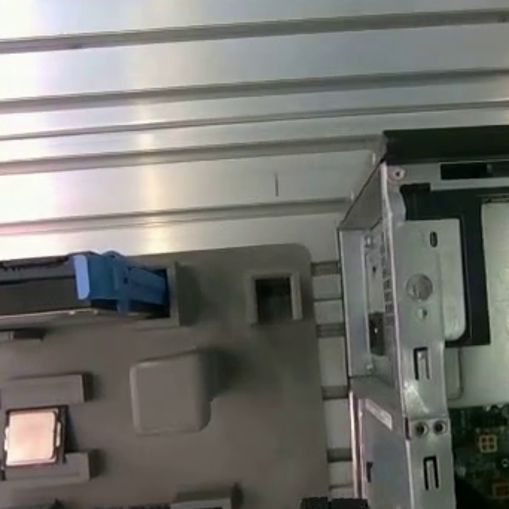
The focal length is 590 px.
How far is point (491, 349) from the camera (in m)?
0.22
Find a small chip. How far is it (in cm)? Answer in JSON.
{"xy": [33, 432], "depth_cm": 35.6}
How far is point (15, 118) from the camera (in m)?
0.38
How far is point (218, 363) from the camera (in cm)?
36.9
